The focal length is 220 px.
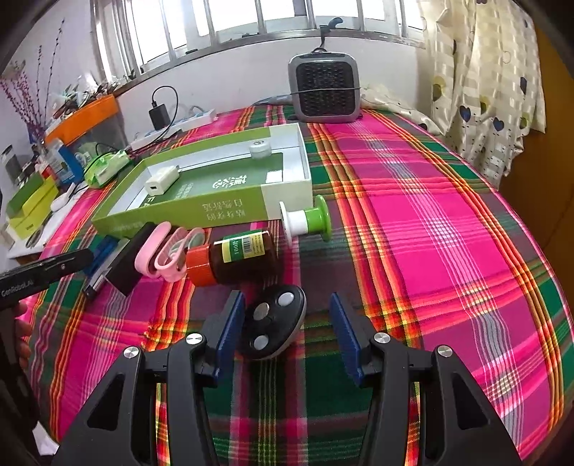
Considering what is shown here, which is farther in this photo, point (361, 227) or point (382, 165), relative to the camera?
point (382, 165)

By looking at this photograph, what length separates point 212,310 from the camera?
0.131m

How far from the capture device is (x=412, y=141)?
0.887ft

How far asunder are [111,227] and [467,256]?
0.331m

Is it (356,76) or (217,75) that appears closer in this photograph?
(356,76)

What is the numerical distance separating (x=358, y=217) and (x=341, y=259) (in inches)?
1.79

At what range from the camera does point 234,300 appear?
3.98 inches

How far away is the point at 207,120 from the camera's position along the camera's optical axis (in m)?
0.459

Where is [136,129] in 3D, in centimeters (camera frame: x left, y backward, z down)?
(51.3, -56.3, -38.3)

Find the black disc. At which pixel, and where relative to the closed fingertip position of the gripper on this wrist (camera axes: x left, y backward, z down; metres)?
(274, 321), offset (0.006, 0.027, 0.003)

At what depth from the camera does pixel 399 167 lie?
0.219 meters

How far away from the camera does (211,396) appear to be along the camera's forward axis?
93mm

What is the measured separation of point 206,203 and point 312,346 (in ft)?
0.423

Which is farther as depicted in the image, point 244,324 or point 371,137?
point 371,137

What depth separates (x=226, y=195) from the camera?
0.526 ft

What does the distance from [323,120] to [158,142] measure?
1.357ft

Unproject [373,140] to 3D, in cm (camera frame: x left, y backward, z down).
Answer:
(-12.6, -27.8, -14.4)

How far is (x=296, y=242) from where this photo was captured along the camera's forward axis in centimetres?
16.2
